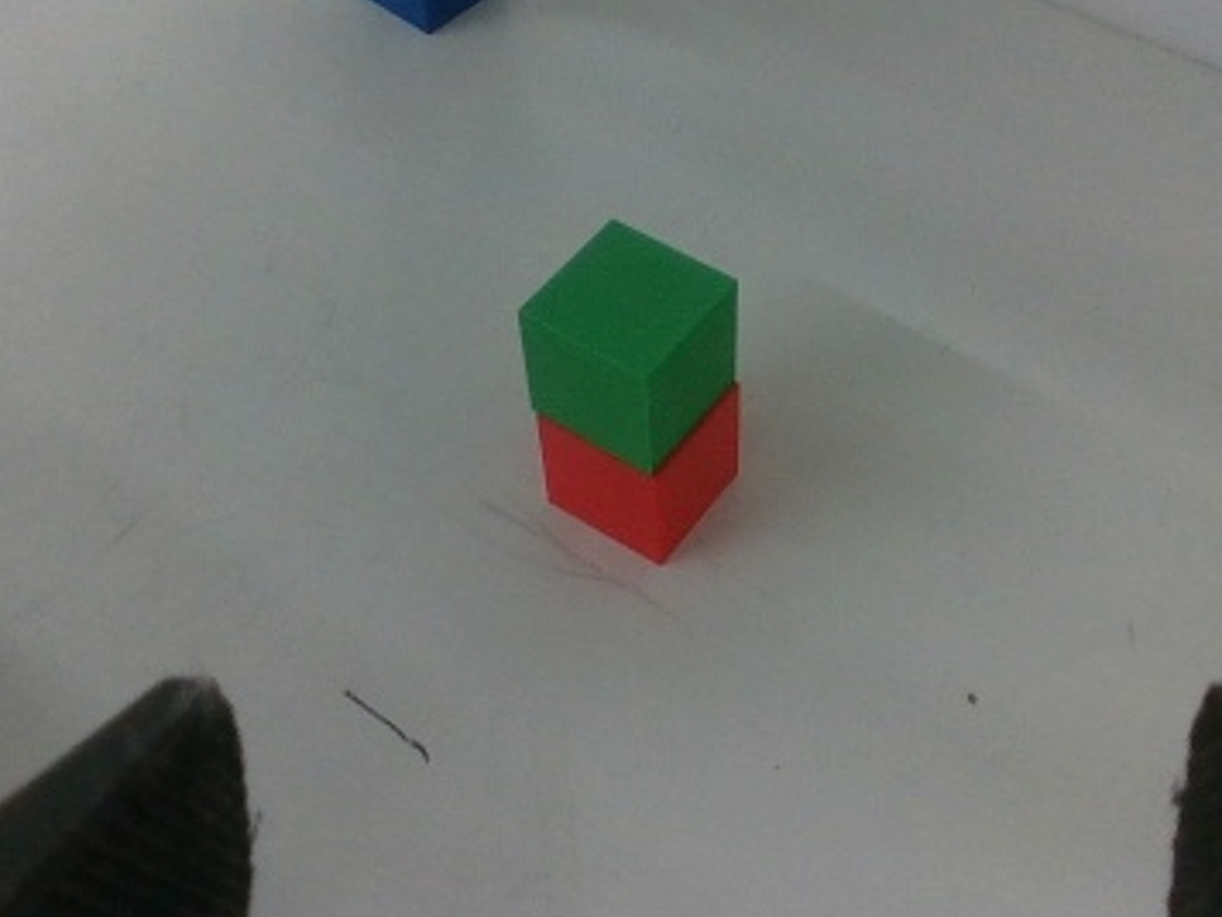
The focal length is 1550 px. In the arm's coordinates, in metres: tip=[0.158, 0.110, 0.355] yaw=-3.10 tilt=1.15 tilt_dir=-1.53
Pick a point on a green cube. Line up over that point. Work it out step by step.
Green cube: at (629, 341)
Where the gripper would land: below the image
Error right in the image ≈ -0.010 m
Error up in the image ≈ 0.285 m
Image right, in the arm's axes = (cos(yaw), sin(yaw)) = (cos(-3.10), sin(-3.10)) = (-0.999, -0.042)
Image up, in the arm's axes = (-sin(yaw), cos(yaw)) = (0.042, -0.999)
Move = error right × image right + error up × image up = -0.010 × (-0.999, -0.042) + 0.285 × (0.042, -0.999) = (0.022, -0.284) m
New position = tip + move = (0.158, 0.110) + (0.022, -0.284) = (0.180, -0.174) m
Distance to move = √(0.022² + (-0.284)²) = 0.285 m
Lined up before moving (within 0.02 m)? 0.285 ≥ 0.02, so no
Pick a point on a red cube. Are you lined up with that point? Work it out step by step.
Red cube: at (640, 479)
Where the gripper would land: below the image
Error right in the image ≈ -0.008 m
Error up in the image ≈ 0.282 m
Image right, in the arm's axes = (cos(yaw), sin(yaw)) = (cos(-3.10), sin(-3.10)) = (-0.999, -0.042)
Image up, in the arm's axes = (-sin(yaw), cos(yaw)) = (0.042, -0.999)
Move = error right × image right + error up × image up = -0.008 × (-0.999, -0.042) + 0.282 × (0.042, -0.999) = (0.020, -0.281) m
New position = tip + move = (0.158, 0.110) + (0.020, -0.281) = (0.178, -0.171) m
Distance to move = √(0.020² + (-0.281)²) = 0.282 m
Lined up (within 0.02 m)? 0.282 ≥ 0.02, so no
